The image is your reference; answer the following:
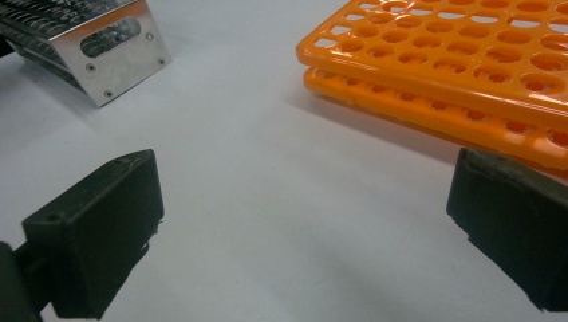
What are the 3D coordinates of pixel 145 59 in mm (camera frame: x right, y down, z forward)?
(-154, -113, 324)

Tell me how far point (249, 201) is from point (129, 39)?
0.24 meters

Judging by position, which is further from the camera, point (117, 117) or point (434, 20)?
point (117, 117)

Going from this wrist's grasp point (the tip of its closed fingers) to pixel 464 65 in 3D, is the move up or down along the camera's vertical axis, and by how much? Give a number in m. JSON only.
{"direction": "up", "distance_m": 0.064}

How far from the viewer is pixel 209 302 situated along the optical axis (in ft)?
0.50

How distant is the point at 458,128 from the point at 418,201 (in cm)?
5.3

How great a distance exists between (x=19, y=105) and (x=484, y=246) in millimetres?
460

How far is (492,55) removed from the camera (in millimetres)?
178

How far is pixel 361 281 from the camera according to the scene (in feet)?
0.48

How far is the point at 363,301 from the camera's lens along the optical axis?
140 mm

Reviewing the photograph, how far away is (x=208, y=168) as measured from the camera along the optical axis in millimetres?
221

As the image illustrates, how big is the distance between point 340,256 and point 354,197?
1.55 inches

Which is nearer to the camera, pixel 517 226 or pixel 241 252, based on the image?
pixel 517 226

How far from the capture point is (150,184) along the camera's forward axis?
8.1 cm

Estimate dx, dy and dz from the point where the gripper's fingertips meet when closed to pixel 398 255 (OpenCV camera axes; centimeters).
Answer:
(5.1, 4.3, 3.9)

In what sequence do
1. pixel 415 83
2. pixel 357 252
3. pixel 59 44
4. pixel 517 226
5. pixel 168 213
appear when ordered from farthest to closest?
pixel 59 44 → pixel 168 213 → pixel 415 83 → pixel 357 252 → pixel 517 226

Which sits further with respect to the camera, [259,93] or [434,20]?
[259,93]

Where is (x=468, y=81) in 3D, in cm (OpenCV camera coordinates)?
(10.3, -4.4, 16.2)

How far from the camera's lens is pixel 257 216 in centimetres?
18.4

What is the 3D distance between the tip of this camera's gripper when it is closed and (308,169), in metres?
0.09

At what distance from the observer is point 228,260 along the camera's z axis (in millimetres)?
167

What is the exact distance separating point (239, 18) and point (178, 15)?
4.60 inches

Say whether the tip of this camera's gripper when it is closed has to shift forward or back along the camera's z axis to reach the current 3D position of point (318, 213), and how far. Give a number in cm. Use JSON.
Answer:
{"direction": "forward", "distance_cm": 6.5}

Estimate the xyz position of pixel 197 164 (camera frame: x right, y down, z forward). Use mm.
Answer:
(-67, 3, 226)

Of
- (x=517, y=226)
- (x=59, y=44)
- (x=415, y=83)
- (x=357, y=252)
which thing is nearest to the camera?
(x=517, y=226)

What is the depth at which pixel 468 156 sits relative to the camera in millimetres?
74

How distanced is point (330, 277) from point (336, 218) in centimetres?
3.5
